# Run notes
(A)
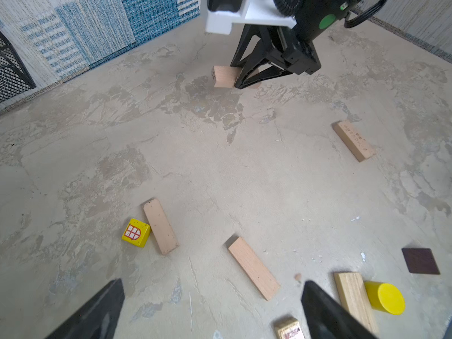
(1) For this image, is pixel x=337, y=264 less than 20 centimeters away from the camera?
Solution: nope
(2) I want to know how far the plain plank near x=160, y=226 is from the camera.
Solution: The depth is 27.2 centimeters.
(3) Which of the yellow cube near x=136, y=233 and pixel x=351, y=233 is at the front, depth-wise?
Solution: the yellow cube near x=136, y=233
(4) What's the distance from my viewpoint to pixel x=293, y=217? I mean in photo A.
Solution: 30.6 centimeters, roughly.
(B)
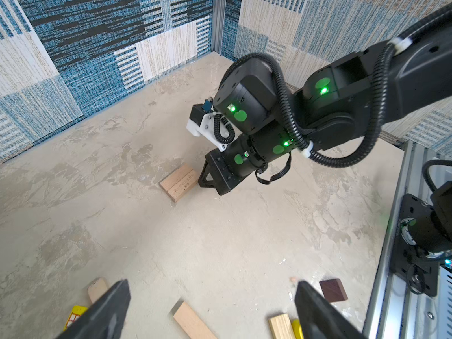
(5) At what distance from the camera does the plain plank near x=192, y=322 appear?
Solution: That's 28.4 centimeters.
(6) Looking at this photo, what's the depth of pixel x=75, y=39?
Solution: Looks like 39.9 centimeters.
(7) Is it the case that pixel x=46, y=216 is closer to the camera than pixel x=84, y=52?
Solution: yep
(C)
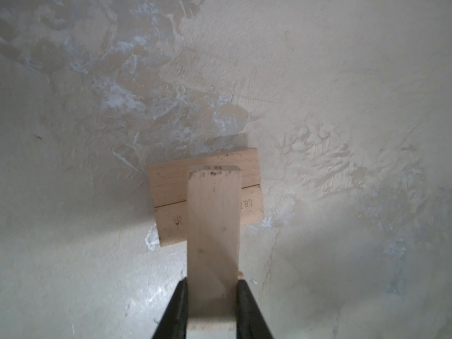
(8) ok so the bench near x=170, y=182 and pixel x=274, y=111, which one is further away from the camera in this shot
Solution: That's pixel x=274, y=111.
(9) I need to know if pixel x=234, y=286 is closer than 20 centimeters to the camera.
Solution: yep
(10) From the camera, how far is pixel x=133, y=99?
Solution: Around 12.1 centimeters.
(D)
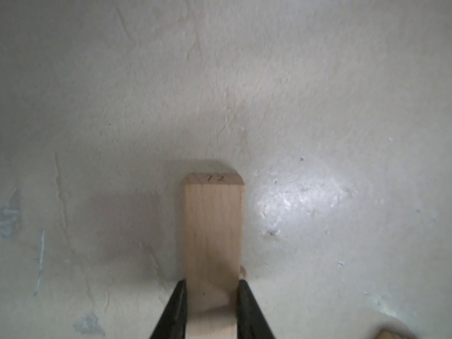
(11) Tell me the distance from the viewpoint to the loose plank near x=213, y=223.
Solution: Depth: 8.0 centimeters.
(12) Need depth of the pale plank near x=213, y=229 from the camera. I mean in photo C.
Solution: 8.5 centimeters.
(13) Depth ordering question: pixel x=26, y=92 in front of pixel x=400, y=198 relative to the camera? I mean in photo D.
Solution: yep
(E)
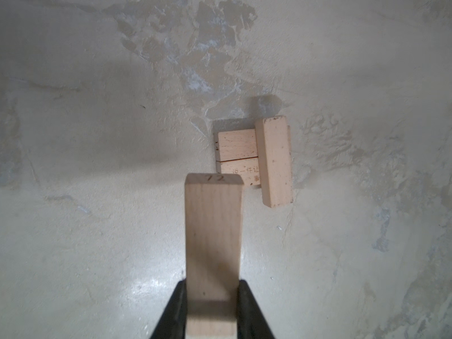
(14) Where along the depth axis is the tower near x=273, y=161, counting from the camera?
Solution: It's about 17.2 centimeters away.
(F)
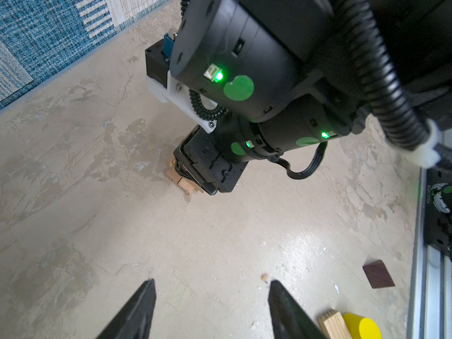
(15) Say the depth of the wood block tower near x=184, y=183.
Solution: It's 29.9 centimeters away.
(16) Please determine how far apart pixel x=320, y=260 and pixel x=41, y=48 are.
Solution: ~60.1 centimeters
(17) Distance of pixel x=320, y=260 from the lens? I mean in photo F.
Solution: Around 31.5 centimeters.
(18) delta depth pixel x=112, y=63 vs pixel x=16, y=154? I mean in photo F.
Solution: Pixel x=112, y=63 is farther by 10.3 centimeters.
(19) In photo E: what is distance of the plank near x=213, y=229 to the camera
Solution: 8.0 centimeters, roughly.
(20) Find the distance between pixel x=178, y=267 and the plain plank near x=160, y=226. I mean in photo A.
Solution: roughly 5.9 centimeters
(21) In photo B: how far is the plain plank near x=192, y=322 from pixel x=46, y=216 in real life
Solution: It's about 32.4 centimeters.
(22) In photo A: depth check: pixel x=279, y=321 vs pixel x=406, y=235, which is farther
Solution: Pixel x=406, y=235 is farther.
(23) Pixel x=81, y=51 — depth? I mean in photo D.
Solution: About 7.2 centimeters from the camera.
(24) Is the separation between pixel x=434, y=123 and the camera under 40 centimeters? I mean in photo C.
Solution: yep
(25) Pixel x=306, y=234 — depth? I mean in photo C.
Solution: 17.3 centimeters or so.
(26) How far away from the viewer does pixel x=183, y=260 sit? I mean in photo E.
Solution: I'd estimate 18.2 centimeters.
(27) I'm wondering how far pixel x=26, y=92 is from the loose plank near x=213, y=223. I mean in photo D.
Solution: Straight line: 9.5 centimeters.
